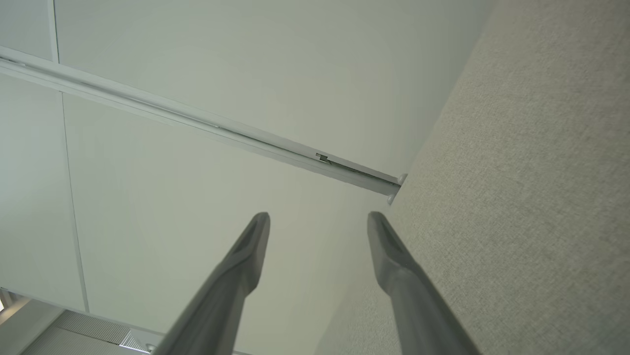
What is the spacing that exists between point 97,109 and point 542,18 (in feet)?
3.21

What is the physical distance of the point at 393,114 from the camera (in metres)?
0.65

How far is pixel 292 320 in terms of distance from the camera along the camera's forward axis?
39.92 inches

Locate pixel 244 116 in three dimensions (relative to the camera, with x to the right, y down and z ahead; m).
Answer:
(-0.197, -0.225, 0.672)

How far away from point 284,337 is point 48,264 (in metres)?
1.05

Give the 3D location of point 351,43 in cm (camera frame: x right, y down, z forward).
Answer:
(8.5, -37.1, 57.8)

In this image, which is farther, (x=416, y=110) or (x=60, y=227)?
(x=60, y=227)

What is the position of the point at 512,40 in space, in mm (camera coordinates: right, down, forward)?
(209, -166, 247)

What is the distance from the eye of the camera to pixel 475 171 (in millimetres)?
237

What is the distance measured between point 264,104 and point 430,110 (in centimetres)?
44.5

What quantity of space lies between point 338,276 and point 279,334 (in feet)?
1.36

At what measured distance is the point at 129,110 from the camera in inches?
26.52

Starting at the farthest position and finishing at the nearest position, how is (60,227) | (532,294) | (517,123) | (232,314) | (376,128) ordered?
(60,227) → (376,128) → (517,123) → (532,294) → (232,314)

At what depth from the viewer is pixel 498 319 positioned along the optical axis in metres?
0.17

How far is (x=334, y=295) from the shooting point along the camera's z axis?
0.94 metres

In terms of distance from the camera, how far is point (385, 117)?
25.72 inches

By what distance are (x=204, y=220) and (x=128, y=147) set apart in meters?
0.32

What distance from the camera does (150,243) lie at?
0.88 m

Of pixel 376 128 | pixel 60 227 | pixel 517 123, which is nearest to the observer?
pixel 517 123

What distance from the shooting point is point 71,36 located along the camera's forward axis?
60.9 cm

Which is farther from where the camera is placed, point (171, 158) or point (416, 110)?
point (171, 158)

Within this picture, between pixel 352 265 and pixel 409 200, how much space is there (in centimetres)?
56.9
